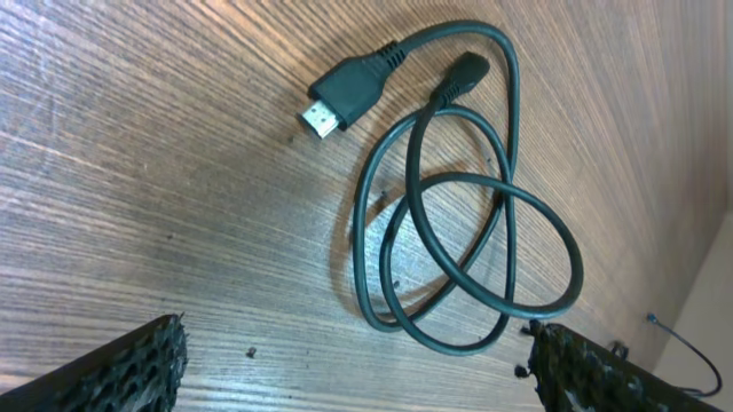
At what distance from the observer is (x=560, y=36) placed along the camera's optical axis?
0.787 ft

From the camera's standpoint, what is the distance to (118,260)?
121 millimetres

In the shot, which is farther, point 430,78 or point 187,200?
point 430,78

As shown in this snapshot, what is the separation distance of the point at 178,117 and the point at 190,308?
2.78 inches

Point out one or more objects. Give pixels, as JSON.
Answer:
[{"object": "looped cable", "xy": [459, 218]}]

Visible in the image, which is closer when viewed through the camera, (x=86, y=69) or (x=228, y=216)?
(x=86, y=69)

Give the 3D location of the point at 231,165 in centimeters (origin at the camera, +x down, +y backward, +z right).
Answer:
(-1.5, -13.5, -4.9)

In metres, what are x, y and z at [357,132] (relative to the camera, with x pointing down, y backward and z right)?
(-0.033, -0.164, -0.004)

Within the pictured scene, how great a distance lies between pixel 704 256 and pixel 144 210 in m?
1.054

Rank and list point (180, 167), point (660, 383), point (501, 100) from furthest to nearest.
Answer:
point (501, 100) → point (180, 167) → point (660, 383)

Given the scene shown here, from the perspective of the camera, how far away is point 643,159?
0.397 m

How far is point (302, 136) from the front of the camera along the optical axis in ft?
0.489

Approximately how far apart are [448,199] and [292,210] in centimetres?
9.8

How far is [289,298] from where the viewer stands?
16.6 centimetres

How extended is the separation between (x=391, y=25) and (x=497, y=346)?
0.852ft

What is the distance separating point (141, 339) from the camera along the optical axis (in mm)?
78

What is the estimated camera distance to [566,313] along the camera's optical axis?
1.254 feet

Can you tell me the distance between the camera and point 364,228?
0.182m
